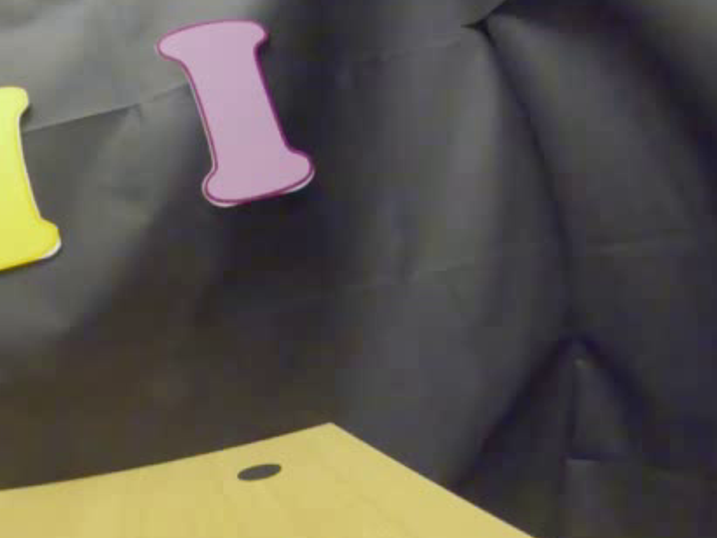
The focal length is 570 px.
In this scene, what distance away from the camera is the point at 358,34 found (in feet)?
2.737

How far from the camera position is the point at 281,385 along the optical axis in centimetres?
76.5

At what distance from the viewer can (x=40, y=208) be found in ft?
2.325

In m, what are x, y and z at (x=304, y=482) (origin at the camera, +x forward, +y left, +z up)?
(0.561, 0.045, -0.255)

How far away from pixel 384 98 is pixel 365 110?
3.8 cm

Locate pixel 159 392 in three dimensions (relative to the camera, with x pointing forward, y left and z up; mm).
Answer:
(720, 268, -193)

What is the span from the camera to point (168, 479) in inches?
24.74

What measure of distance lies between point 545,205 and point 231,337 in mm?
505

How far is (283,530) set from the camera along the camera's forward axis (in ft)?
1.463

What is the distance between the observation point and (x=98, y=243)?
712 mm

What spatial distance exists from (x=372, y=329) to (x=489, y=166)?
0.315 meters

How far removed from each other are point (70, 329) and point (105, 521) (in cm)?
31.8

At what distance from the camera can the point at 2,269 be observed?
68.1 cm

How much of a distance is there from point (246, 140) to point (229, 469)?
0.499 metres

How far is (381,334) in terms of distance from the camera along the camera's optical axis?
79.0 centimetres

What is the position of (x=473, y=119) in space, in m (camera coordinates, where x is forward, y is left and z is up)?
(0.806, -0.186, 0.246)

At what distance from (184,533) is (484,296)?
529 mm

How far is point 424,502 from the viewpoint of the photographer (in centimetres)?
45.9
